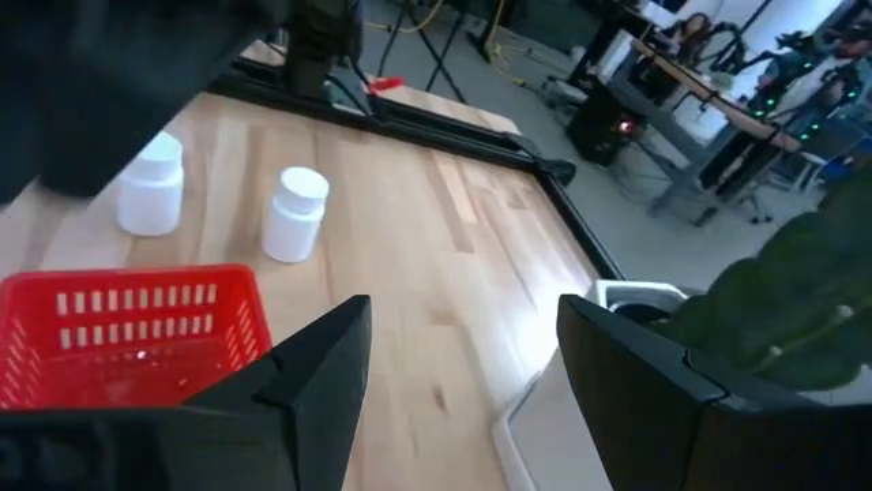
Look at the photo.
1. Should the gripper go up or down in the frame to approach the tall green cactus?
Down.
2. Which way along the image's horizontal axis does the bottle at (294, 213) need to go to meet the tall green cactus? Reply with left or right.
Right.
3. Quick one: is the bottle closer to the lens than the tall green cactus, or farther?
Farther.
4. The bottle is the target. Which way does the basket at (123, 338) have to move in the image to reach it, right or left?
Right.
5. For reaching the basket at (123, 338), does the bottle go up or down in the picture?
Down.
